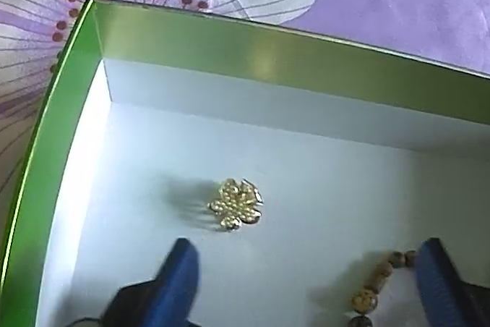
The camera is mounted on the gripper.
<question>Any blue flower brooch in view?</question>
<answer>No.</answer>
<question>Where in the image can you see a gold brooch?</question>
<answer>(238, 205)</answer>
